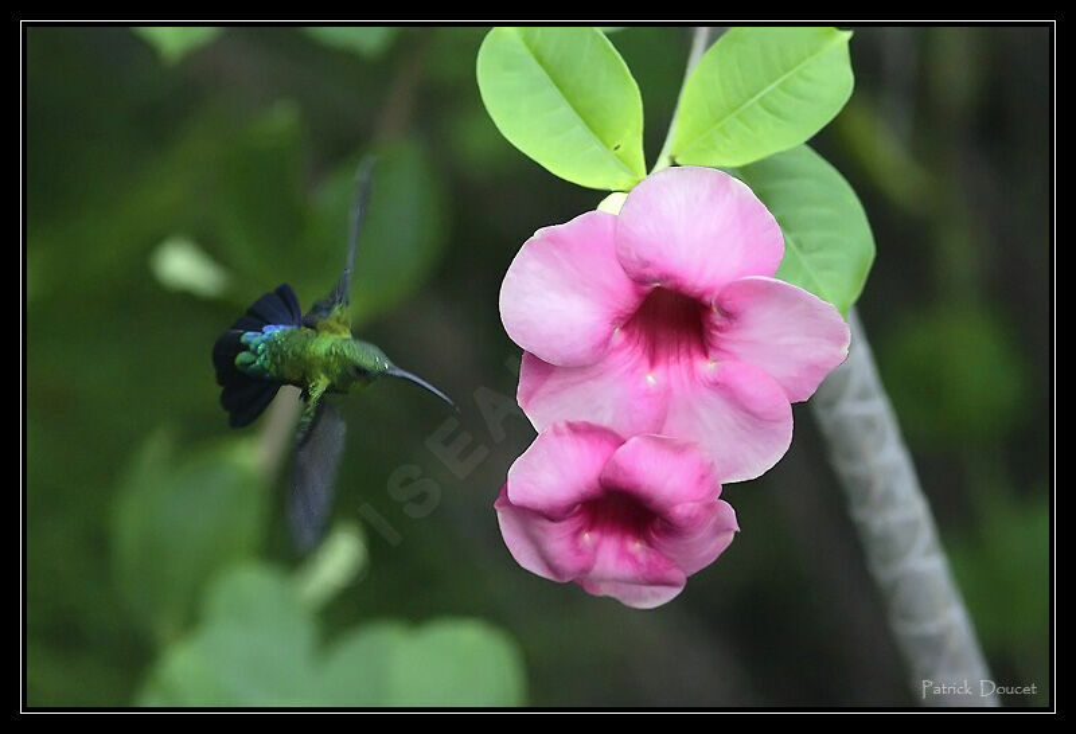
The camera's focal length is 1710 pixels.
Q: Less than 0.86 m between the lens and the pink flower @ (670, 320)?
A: Yes
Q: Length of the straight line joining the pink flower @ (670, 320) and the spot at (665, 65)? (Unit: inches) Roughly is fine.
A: 7
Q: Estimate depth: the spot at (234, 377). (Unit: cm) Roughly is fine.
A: 45
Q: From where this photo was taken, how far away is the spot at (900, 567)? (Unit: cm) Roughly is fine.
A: 54
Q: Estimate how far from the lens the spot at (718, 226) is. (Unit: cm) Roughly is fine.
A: 39
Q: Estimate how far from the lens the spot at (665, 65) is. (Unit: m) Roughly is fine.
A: 0.58
